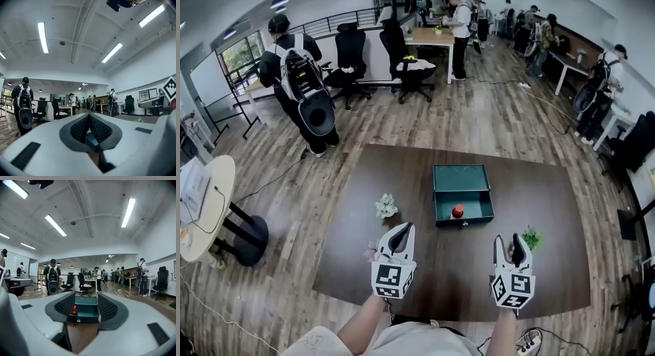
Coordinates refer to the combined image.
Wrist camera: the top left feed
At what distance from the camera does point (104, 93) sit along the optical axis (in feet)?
14.70

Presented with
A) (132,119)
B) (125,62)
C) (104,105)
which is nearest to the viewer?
(132,119)

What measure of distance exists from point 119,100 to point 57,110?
353.3 cm

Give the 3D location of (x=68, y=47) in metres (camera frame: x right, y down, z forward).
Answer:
(-0.963, -1.988, 2.087)

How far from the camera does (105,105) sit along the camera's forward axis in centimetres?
435.5

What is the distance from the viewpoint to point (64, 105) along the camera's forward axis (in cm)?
378.1

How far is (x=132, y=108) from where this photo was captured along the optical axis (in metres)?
2.02

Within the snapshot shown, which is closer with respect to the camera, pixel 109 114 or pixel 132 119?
pixel 132 119

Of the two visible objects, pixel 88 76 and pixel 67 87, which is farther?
pixel 67 87

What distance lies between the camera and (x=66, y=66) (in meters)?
2.90

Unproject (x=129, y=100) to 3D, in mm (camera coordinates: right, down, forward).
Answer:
(2204, 675, 2284)

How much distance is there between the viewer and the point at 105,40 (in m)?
1.72

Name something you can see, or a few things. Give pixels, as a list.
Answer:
- box (91, 139)

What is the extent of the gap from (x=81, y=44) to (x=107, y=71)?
9.141 feet

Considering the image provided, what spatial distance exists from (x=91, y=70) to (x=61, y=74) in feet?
6.35

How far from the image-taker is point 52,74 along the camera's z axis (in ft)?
8.27

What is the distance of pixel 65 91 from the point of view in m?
5.04

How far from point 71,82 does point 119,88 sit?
3001mm
